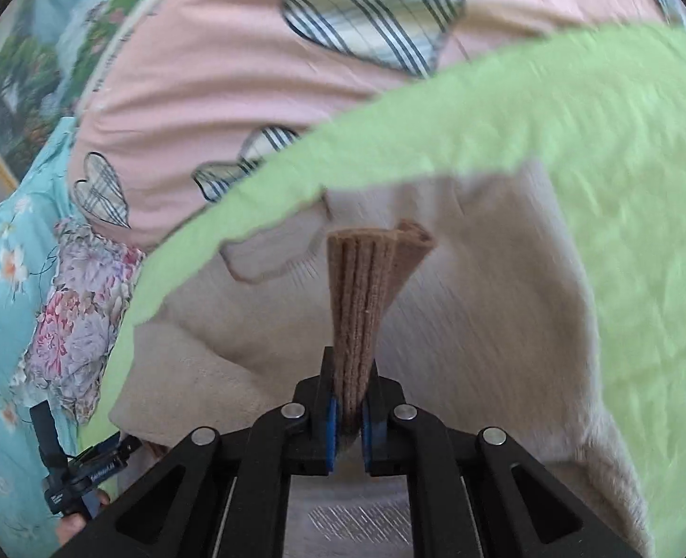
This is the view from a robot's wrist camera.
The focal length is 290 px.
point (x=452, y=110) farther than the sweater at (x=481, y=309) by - 102 mm
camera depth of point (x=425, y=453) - 61 mm
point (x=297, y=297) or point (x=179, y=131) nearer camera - point (x=297, y=297)
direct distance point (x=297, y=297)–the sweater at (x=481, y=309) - 141 mm
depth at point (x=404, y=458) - 66 mm
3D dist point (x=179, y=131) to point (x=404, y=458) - 458 mm
